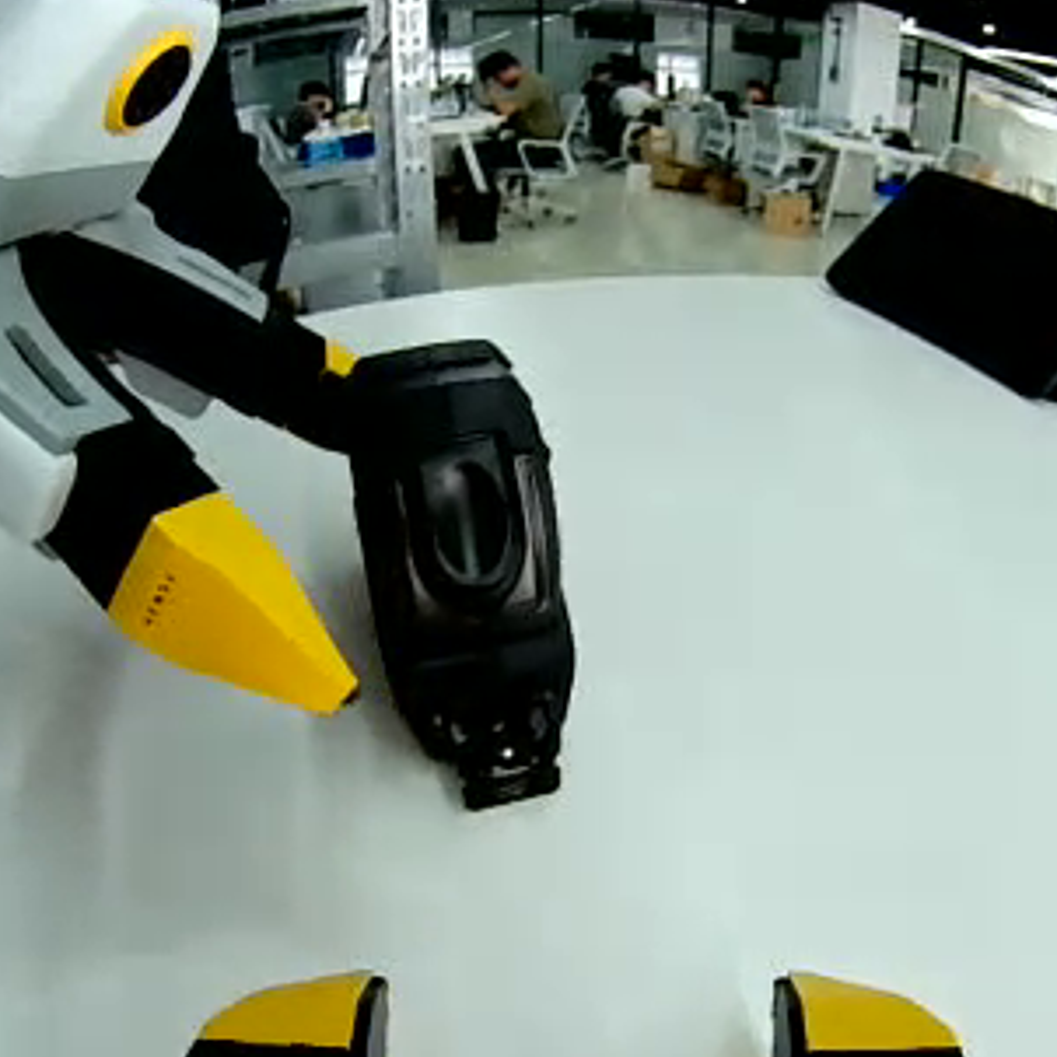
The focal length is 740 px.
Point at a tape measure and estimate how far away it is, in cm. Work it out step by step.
Position in the image: (467, 558)
Edge pixels: (367, 587), (558, 563)
Apparent span = sqrt((558 - 367)^2 + (587 - 563)^2) = 193 px
Real span ≈ 4.9 cm
Depth = focal length * real span / apparent span = 740 * 4.9 / 193 = 18.8 cm
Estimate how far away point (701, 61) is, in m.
4.96
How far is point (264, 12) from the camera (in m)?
1.60
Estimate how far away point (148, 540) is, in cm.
10.4
